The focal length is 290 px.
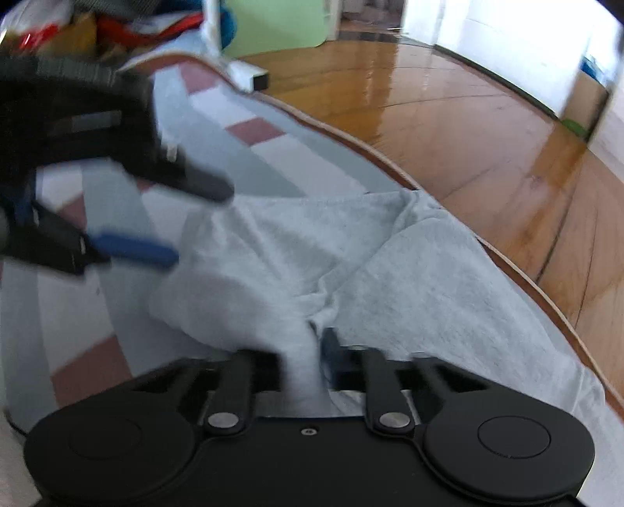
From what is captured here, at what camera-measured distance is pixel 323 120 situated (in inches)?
15.08

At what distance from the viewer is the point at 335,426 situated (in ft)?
0.180

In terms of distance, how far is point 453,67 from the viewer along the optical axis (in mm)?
769

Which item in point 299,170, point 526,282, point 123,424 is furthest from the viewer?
point 299,170

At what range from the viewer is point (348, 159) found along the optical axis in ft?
1.053

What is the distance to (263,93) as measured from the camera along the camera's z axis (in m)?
0.421

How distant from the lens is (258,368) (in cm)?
8.5

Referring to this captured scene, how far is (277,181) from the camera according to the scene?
0.293 meters

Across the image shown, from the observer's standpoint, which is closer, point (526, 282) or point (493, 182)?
point (526, 282)

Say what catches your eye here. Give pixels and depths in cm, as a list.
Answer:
- white post [212,31]: 33.9 cm
- garment [272,242]: 20.2 cm

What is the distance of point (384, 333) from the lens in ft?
0.531

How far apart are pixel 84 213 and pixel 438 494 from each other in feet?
1.161

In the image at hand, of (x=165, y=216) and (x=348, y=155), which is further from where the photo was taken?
(x=348, y=155)

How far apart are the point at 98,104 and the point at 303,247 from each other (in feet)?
0.512

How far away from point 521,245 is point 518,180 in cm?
16.2

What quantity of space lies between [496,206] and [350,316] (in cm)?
27.6

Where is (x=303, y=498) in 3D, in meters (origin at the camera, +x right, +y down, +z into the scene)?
(-0.001, 0.036, 0.036)

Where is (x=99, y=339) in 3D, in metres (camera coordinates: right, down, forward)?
(-0.148, 0.048, 0.165)
